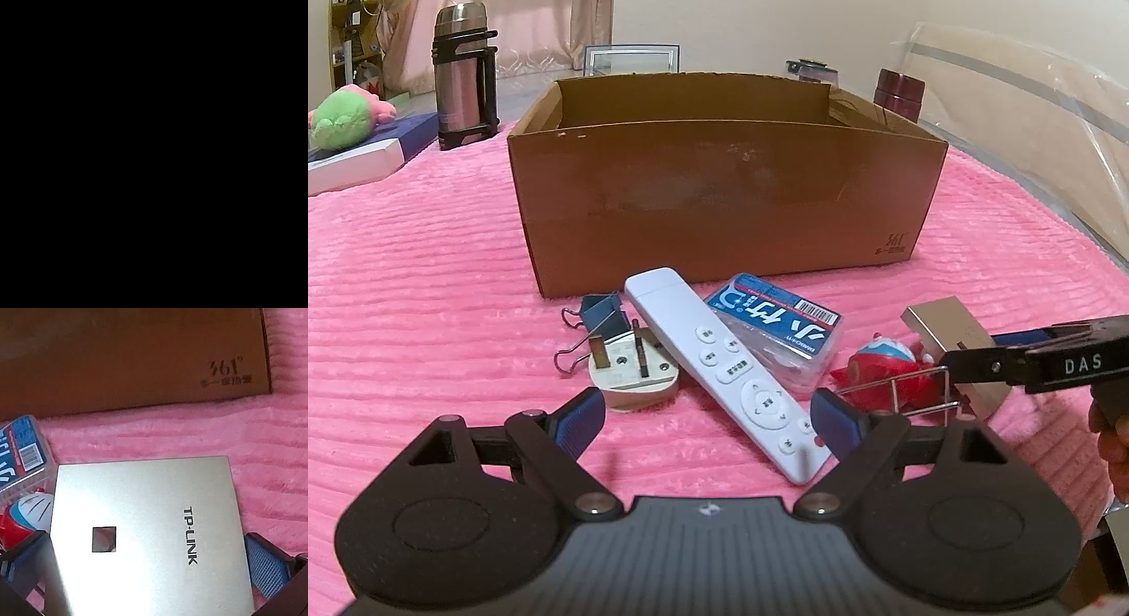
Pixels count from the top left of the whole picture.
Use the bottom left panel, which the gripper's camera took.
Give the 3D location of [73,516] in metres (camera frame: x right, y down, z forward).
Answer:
(-0.034, 0.023, 0.142)

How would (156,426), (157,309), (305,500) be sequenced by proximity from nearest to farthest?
(305,500)
(157,309)
(156,426)

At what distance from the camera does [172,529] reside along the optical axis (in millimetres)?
138

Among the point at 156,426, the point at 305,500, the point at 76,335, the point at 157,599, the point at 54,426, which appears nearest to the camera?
the point at 157,599

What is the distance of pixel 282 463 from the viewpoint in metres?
0.20

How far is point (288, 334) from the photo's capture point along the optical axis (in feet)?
0.96

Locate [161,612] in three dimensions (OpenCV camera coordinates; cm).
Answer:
(0.3, 5.4, 11.8)

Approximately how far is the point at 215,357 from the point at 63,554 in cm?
16.1

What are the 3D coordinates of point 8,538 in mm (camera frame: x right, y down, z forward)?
(-75, 40, 168)

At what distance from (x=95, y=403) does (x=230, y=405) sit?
106 millimetres

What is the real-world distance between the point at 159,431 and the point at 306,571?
0.18 m

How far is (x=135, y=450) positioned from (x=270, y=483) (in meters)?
0.10

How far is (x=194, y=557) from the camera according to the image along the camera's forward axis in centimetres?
13.0

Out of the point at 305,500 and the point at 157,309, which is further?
the point at 157,309

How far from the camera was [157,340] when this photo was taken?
0.727 feet

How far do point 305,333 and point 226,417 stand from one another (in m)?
0.14

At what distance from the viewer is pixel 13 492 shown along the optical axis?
0.21 meters

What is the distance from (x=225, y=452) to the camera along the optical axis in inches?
8.54

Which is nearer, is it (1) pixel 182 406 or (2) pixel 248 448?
(2) pixel 248 448

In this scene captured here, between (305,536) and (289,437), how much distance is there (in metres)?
0.07

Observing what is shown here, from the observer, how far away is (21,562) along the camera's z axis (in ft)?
0.34

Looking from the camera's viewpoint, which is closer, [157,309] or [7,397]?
[157,309]

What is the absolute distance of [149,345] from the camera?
0.23m
